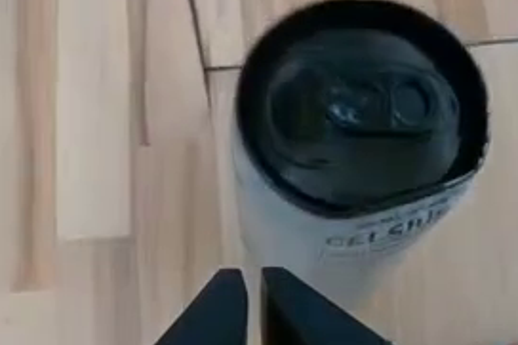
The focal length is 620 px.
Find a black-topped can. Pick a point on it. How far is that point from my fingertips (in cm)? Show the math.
Where the fingertips would meet: pixel (258, 290), depth ~ 10.9 cm
Black-topped can: pixel (362, 92), depth ~ 13.5 cm
Forward = object depth - fingertip depth = 13.5 - 10.9 = 2.6 cm
Right of the fingertips ~ 2.5 cm
Down from the fingertips ~ -3.9 cm
Total distance = sqrt(forward**2 + right**2 + down**2) = sqrt(2.6**2 + 2.5**2 + (-3.9)**2) = 5.3 cm
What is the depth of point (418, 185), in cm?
12.8
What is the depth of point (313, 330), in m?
0.08
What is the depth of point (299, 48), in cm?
14.0
